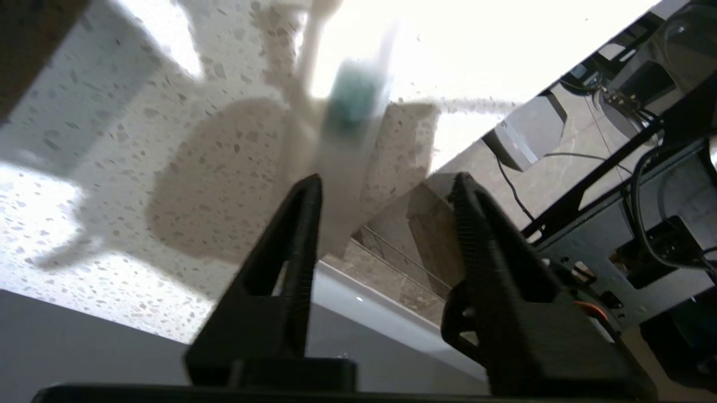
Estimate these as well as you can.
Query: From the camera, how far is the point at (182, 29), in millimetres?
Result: 118
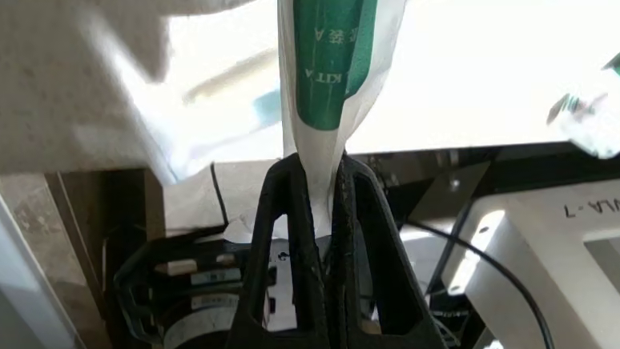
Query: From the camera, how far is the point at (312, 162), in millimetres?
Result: 111
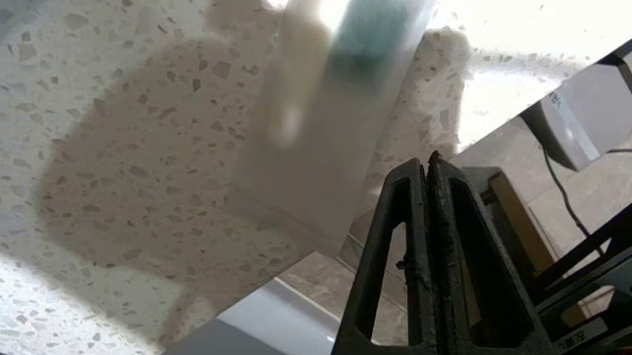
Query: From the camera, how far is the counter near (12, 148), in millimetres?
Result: 164
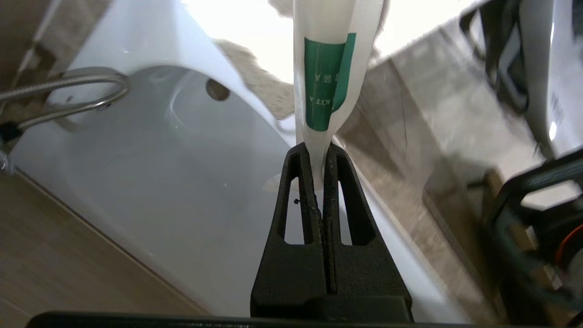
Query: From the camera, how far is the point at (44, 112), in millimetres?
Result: 570
